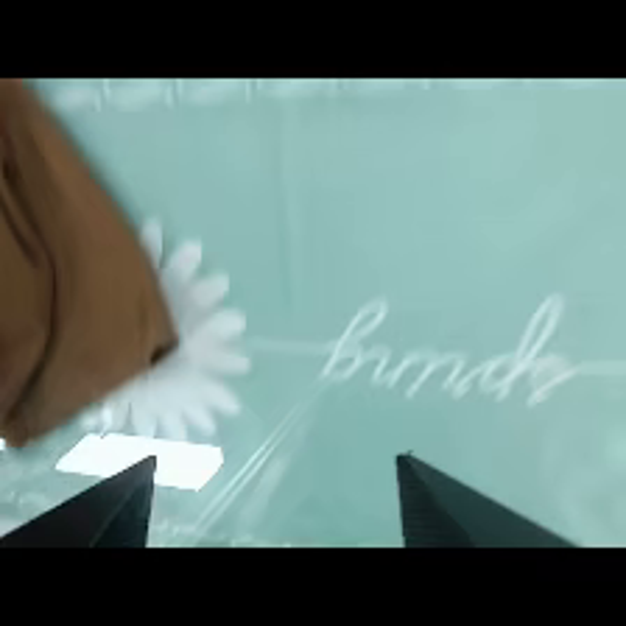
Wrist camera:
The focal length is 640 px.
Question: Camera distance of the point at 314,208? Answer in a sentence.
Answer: I'd estimate 27.5 centimetres.

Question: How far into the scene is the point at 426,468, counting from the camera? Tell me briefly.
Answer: Roughly 18.2 centimetres from the viewpoint.

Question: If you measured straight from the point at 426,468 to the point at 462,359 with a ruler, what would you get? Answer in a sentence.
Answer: The distance is about 10.6 centimetres.

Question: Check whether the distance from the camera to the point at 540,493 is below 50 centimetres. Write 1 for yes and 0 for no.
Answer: 1

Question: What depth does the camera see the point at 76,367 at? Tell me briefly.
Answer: Looks like 35.7 centimetres.

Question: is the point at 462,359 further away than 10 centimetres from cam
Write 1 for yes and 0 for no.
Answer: 1

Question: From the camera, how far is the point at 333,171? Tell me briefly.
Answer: About 26.8 centimetres from the camera.

